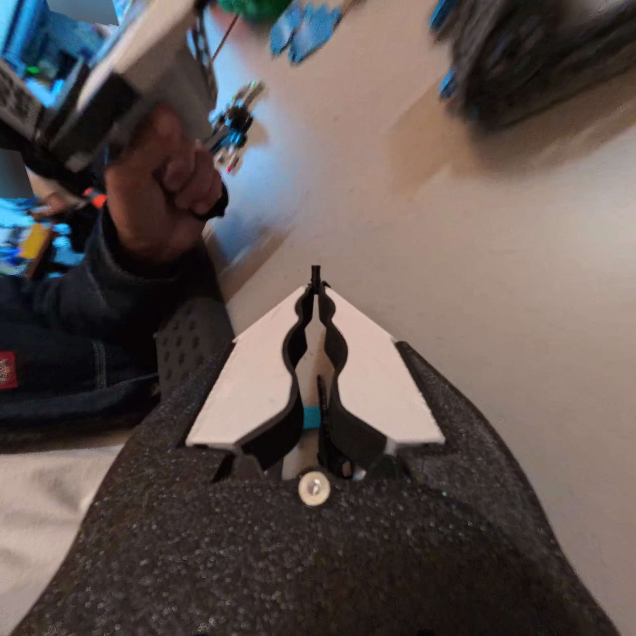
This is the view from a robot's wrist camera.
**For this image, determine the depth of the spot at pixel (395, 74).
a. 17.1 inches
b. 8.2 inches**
b

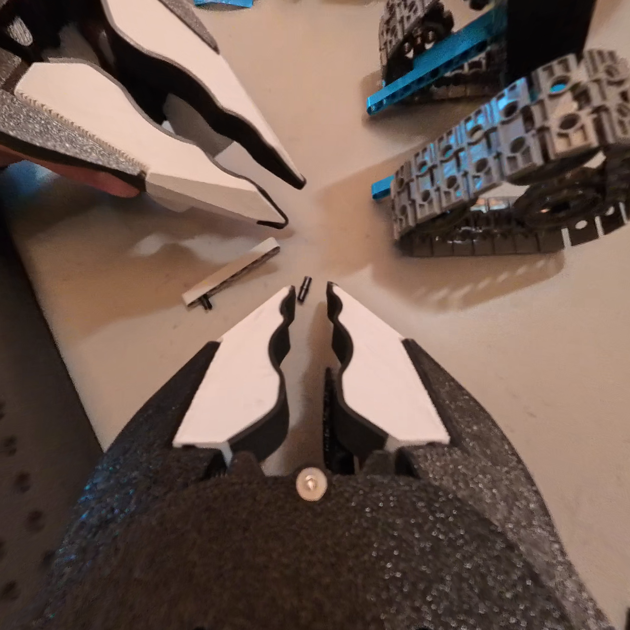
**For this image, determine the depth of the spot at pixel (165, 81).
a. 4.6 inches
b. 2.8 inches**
a

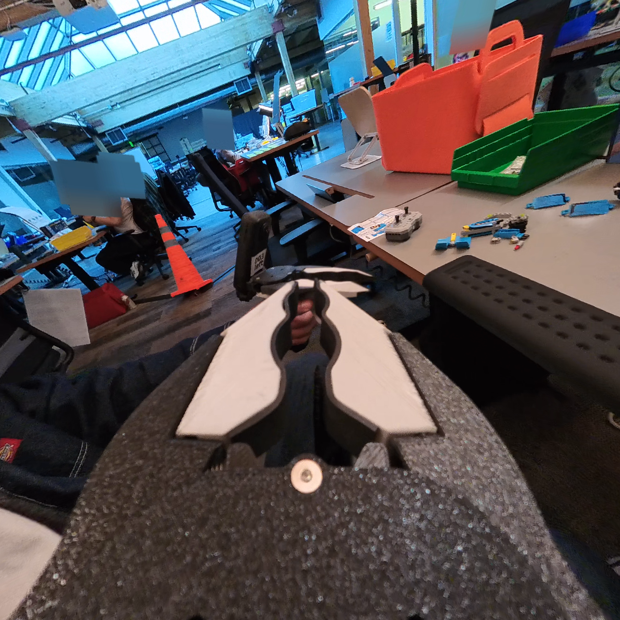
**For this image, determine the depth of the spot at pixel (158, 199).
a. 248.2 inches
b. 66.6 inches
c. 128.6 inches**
c

